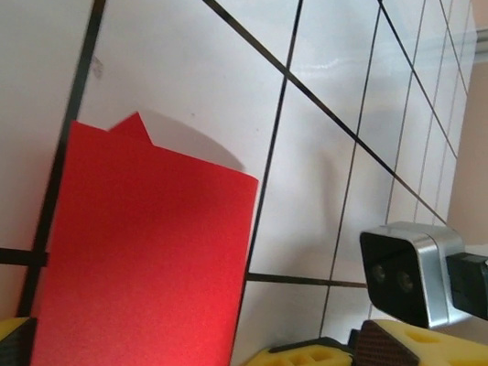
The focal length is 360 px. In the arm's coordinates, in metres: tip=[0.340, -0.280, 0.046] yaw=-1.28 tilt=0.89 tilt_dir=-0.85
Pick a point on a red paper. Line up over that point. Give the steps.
Red paper: pixel (144, 281)
Spot straight below the gripper: (152, 313)
Error right in the image ≈ -0.003 m
Error up in the image ≈ 0.011 m
Image right, in the arm's axes = (cos(yaw), sin(yaw)) = (cos(-1.28), sin(-1.28)) = (0.287, -0.958)
Image up, in the arm's axes = (-sin(yaw), cos(yaw)) = (0.958, 0.287)
Move = error right × image right + error up × image up = -0.003 × (0.287, -0.958) + 0.011 × (0.958, 0.287) = (0.010, 0.006) m
Target = tip + move = (0.340, -0.280) + (0.010, 0.006) = (0.350, -0.274) m
Length of the move = √(0.010² + 0.006²) = 0.012 m
Lined up to begin with (within 0.02 m)? 0.012 < 0.02, so yes
